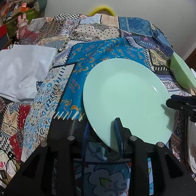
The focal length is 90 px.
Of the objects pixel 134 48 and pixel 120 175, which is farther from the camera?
pixel 134 48

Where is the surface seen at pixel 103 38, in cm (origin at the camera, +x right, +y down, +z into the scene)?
(2.4, -28.3, 37.8)

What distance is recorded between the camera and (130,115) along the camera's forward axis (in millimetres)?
139

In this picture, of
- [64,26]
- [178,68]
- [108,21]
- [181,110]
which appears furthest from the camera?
[64,26]

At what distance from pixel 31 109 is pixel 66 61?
0.511ft

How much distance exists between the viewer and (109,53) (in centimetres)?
19.9

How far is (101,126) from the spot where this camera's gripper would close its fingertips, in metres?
0.02

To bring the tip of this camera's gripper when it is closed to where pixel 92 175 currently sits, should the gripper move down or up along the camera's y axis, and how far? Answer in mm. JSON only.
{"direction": "down", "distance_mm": 64}

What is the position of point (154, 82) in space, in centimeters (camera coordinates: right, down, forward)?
(12.6, -3.6, 17.8)

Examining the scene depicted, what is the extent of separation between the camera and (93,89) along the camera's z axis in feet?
0.45

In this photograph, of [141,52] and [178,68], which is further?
[141,52]

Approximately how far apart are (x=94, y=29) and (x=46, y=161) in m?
0.48

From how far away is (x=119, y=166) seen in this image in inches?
3.89

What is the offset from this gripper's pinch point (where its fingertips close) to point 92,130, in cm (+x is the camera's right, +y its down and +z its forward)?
(-1.5, 0.8, -1.5)

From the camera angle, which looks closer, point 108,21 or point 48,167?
point 48,167

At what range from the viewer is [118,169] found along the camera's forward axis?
0.317 ft

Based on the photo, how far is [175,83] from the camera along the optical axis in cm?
20.4

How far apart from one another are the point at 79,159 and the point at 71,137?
0.04 metres

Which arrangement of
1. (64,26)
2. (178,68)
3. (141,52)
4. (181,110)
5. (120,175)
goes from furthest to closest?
(64,26) > (141,52) > (178,68) > (181,110) > (120,175)

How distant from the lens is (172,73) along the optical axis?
0.21 m

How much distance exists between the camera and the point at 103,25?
14.98 inches

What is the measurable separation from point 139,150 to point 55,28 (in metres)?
0.84

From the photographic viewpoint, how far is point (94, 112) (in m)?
0.12

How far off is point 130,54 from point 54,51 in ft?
1.04

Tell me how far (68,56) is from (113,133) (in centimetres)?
22.8

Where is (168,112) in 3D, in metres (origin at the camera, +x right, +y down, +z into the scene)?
(0.146, 0.031, 0.150)

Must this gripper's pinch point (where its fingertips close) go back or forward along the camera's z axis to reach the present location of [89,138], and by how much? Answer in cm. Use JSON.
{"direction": "back", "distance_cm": 2.0}
